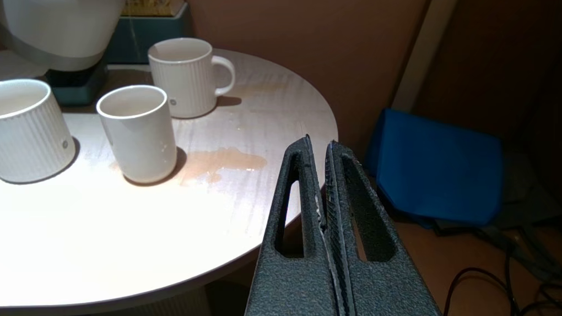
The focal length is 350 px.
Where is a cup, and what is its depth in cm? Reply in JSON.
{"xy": [187, 70], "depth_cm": 50.9}
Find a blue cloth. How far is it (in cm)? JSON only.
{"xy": [432, 159], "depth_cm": 82.6}
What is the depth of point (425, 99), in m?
0.892
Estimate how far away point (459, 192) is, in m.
0.799
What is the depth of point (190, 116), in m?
0.559
